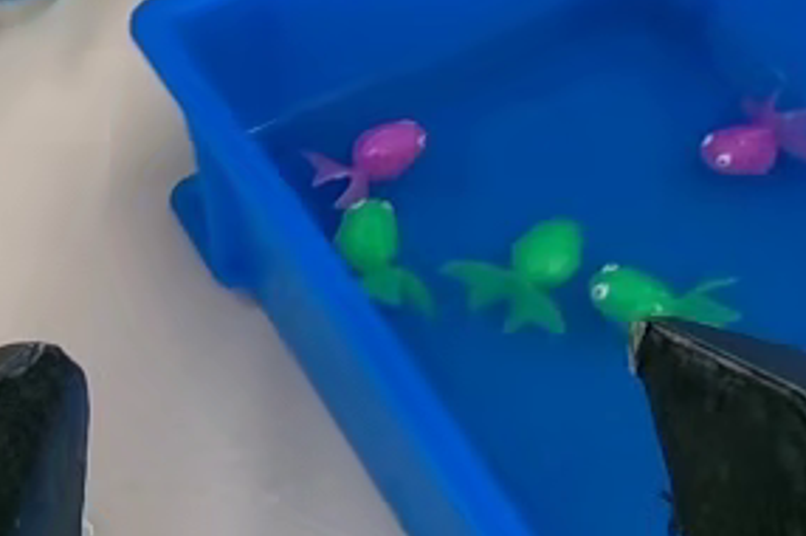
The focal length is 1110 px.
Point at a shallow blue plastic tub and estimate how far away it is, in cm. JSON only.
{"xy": [576, 9], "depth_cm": 35.1}
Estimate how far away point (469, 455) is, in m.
0.21
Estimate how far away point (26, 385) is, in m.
0.08
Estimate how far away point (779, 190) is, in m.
0.33
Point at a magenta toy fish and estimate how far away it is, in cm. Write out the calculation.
Location: (387, 148)
Endpoints: (314, 185), (425, 143)
Apparent size = √((425 − 314)² + (185 − 143)²) = 119 px
Real size ≈ 3.5 cm
Distance from the camera = focal length × real size ÷ apparent size = 1110 × 3.5 ÷ 119 = 32.6 cm
